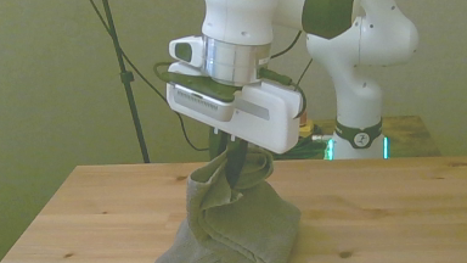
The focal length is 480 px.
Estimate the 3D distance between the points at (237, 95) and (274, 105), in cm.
5.7
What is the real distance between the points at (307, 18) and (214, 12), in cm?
12.1
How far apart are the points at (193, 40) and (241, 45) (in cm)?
7.1
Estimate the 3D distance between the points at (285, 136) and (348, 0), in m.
0.18
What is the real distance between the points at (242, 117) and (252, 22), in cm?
12.0
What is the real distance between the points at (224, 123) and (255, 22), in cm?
14.2
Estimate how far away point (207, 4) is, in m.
0.56
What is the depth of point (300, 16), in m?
0.60
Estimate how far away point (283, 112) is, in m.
0.58
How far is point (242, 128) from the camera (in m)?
0.63
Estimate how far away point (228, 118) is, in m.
0.63
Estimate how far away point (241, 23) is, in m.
0.55
